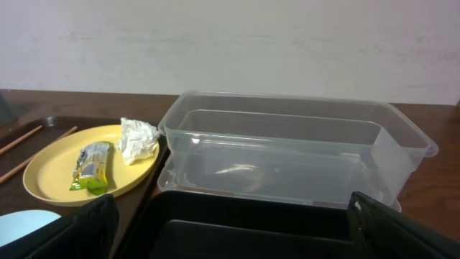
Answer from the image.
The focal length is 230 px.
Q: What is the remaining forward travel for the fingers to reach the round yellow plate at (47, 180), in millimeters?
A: Something like 199 mm.
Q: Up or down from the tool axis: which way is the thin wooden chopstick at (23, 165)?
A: Go down.
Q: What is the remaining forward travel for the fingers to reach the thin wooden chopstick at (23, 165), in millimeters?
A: Something like 229 mm.
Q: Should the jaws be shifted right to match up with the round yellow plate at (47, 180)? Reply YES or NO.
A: NO
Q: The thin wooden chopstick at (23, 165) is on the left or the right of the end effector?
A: The answer is left.
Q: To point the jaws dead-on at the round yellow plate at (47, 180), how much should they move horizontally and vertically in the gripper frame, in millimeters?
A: Move 262 mm to the left and 135 mm down.
